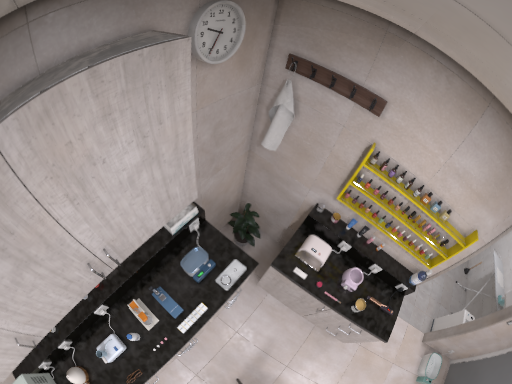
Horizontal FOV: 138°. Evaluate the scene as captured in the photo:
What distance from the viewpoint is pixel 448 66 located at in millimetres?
548

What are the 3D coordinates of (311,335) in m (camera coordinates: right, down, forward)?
(0.565, 1.460, 1.774)

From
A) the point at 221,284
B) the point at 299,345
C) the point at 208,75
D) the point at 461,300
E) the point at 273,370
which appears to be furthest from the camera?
the point at 461,300

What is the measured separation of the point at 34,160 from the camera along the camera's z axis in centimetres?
28.4

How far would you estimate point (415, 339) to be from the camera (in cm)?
172.7

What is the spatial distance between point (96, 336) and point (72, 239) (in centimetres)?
91.4

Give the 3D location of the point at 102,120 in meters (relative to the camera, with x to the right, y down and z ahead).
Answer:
(-0.374, -0.174, 0.404)

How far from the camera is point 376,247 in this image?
1.441m

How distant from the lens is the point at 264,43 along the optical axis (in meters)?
1.022

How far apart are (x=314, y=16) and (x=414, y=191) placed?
111.0 centimetres

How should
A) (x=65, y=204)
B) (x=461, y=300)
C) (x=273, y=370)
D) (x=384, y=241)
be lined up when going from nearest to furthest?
1. (x=65, y=204)
2. (x=384, y=241)
3. (x=273, y=370)
4. (x=461, y=300)

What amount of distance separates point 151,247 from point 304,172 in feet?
3.799

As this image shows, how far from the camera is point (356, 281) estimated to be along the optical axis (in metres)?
1.356

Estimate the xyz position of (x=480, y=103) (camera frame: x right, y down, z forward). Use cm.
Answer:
(103.0, -40.6, 51.7)

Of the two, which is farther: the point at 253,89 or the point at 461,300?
the point at 461,300

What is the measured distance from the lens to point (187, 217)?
1.267 meters

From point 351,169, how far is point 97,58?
135.3cm

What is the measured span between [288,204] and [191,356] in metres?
1.705

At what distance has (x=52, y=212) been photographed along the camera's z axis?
38.3 cm

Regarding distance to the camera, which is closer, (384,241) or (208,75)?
(208,75)

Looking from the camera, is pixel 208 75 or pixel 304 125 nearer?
pixel 208 75

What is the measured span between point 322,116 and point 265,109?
420mm

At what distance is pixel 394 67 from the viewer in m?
0.736
